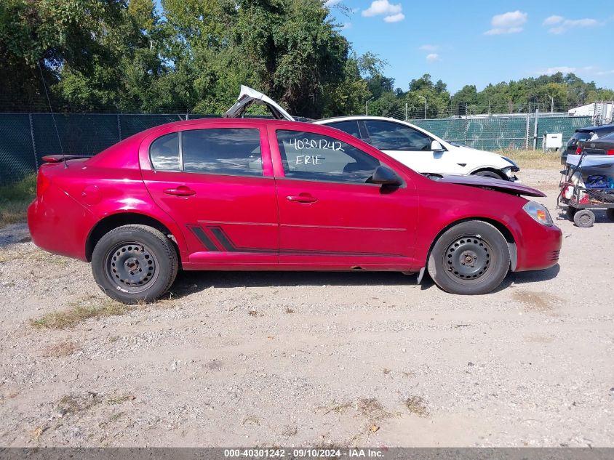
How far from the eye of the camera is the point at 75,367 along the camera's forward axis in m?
3.75

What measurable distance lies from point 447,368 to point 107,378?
2443mm

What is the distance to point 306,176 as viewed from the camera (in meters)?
4.88

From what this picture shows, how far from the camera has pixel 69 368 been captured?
3736mm

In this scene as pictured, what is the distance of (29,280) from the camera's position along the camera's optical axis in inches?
224

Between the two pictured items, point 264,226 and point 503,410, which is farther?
point 264,226

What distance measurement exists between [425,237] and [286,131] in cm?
171

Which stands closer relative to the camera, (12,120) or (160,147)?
(160,147)

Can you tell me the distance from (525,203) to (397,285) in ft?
5.08

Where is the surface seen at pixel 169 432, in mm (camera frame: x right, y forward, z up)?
(-808, 2989, -1196)

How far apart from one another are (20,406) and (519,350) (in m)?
3.57

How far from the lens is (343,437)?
2.92 metres

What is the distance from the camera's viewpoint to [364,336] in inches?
167

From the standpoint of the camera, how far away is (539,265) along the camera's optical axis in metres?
5.15

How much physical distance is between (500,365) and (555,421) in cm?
70

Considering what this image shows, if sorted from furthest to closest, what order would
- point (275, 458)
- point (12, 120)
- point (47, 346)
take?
point (12, 120), point (47, 346), point (275, 458)

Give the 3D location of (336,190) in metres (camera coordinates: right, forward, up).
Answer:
(0.28, 4.83, 0.37)

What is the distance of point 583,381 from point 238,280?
11.4ft

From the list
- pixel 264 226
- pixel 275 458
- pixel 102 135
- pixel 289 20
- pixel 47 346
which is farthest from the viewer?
pixel 289 20

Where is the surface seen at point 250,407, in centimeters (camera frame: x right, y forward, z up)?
(-36, 325, -114)

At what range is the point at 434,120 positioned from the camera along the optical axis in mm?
27854

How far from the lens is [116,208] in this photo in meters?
4.77

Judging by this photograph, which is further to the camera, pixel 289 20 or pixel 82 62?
pixel 289 20
